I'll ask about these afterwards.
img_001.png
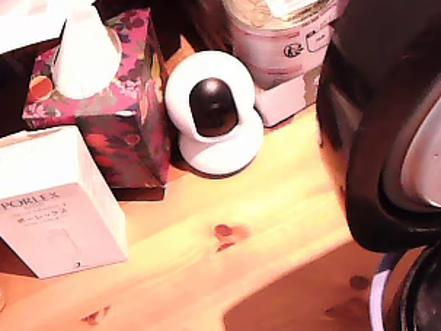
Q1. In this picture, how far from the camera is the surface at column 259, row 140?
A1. 66.3 cm

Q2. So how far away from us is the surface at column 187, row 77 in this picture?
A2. 59.0 cm

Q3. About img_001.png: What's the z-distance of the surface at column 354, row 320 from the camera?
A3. 56.2 cm

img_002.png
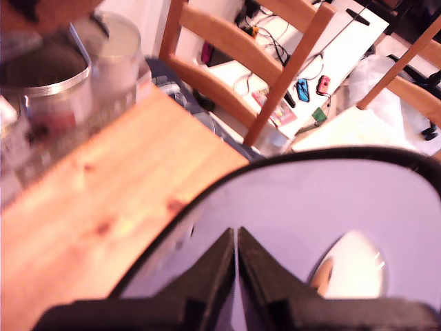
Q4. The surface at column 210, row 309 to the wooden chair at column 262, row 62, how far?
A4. 68.3 cm

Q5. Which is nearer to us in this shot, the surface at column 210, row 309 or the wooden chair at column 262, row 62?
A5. the surface at column 210, row 309

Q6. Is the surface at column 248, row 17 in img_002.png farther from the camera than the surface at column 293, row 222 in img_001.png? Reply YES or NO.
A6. YES

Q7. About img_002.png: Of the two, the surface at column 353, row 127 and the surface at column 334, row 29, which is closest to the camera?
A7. the surface at column 353, row 127

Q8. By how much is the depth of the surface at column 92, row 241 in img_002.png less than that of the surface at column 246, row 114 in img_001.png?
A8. 18.9 cm

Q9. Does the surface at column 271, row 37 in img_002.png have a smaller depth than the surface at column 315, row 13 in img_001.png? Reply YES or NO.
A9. NO

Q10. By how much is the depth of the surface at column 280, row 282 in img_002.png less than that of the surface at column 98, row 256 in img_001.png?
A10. 52.3 cm

